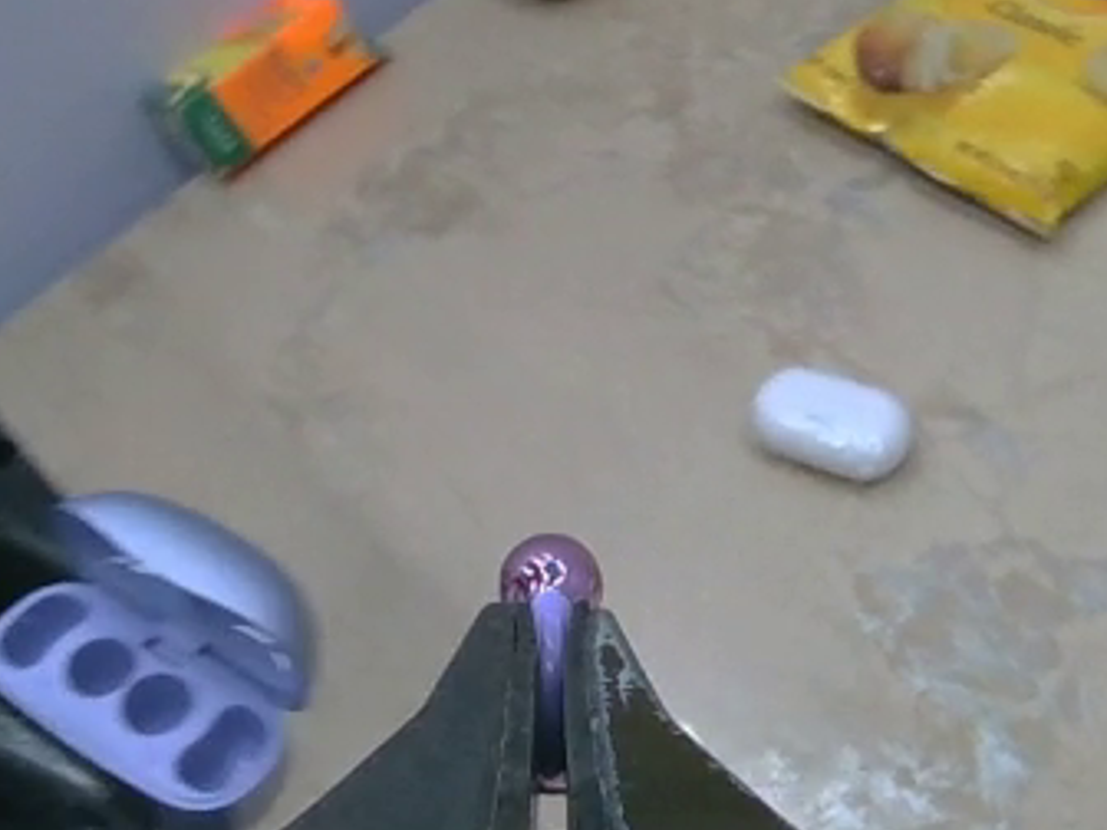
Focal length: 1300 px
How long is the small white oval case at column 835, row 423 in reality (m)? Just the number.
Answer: 0.067
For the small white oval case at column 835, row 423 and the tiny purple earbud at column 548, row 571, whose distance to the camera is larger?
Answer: small white oval case
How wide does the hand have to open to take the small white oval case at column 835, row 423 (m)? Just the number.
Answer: 0.040
